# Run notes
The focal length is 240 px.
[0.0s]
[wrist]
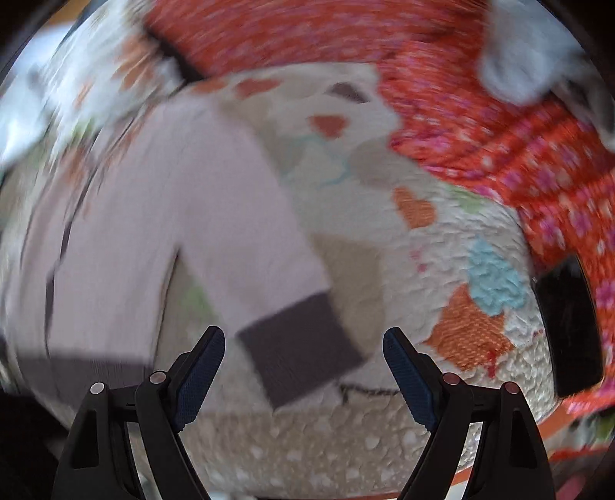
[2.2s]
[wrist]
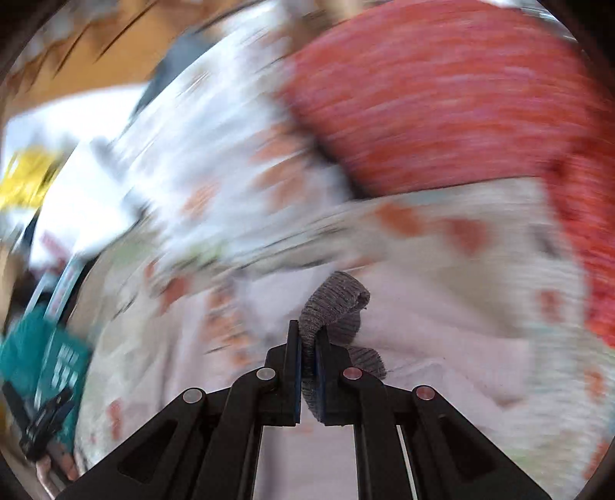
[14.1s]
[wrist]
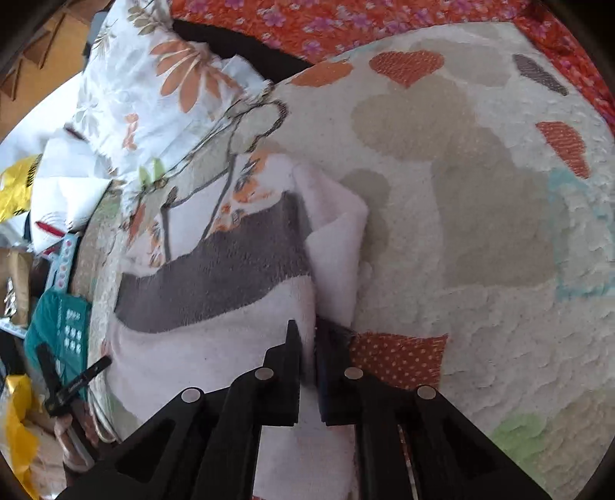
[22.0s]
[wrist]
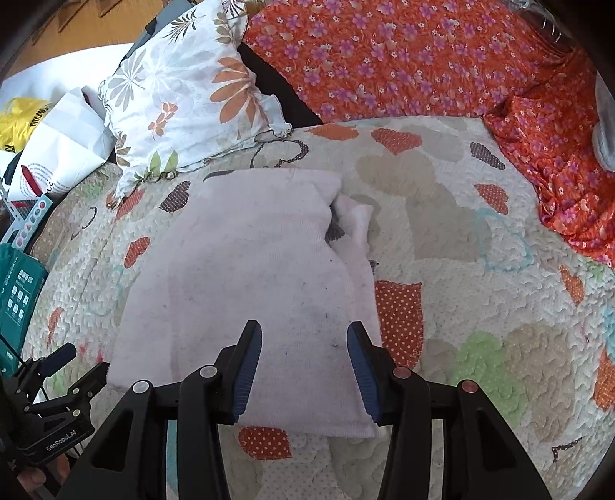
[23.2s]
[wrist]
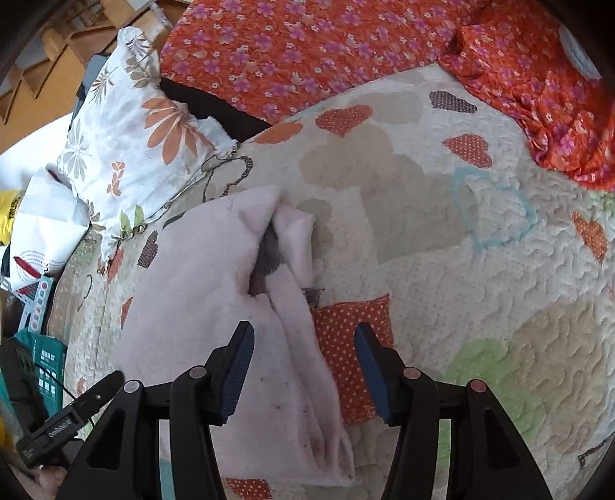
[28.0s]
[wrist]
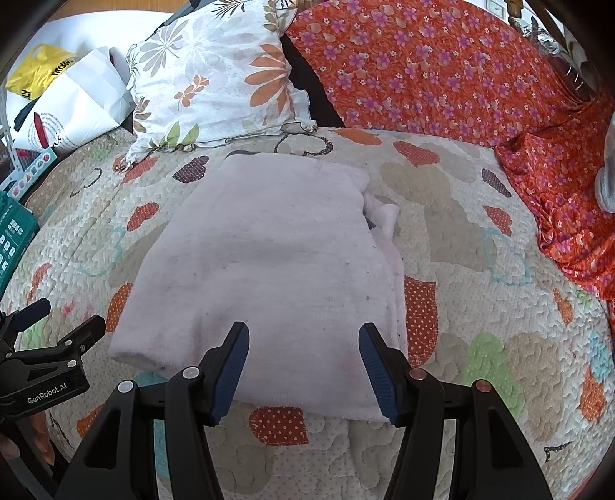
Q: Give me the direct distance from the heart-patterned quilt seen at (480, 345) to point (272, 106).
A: about 47.5 cm
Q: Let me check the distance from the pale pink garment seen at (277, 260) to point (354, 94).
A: about 45.5 cm
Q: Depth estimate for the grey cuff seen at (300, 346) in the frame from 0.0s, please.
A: about 19.1 cm
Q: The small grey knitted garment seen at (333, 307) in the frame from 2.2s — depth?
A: about 11.4 cm
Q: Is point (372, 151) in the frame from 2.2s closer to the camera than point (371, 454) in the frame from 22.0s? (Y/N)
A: N
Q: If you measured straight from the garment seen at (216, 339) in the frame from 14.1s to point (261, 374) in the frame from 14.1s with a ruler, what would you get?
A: about 9.8 cm
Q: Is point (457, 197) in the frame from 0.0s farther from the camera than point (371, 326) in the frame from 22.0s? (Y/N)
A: Y
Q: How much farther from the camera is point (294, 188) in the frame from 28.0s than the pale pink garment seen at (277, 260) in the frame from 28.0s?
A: about 4.6 cm
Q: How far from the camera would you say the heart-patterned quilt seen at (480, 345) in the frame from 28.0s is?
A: about 16.0 cm
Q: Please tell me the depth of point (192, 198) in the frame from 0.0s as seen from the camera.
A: about 25.2 cm
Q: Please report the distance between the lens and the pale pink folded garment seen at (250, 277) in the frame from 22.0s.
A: about 16.7 cm
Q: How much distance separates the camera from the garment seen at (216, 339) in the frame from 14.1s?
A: about 15.8 cm
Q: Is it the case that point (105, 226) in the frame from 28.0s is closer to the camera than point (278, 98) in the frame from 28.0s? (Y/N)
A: Y
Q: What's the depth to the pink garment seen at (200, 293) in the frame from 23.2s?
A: about 16.0 cm
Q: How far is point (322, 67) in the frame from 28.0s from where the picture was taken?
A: about 36.3 cm
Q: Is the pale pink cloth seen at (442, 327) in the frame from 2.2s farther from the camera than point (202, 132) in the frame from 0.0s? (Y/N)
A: N
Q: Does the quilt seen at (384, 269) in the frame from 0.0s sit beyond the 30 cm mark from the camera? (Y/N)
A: N
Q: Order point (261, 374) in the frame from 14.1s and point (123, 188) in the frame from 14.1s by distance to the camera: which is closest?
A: point (261, 374) in the frame from 14.1s
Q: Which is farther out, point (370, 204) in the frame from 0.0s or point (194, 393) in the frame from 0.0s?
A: point (370, 204) in the frame from 0.0s
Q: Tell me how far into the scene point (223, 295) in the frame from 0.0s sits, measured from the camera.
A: about 20.6 cm
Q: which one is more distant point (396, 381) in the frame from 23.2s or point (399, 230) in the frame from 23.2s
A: point (399, 230) in the frame from 23.2s
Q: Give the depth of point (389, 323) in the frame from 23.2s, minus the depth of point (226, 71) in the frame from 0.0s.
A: -24.8 cm
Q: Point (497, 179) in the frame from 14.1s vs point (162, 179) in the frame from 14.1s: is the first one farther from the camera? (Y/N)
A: N
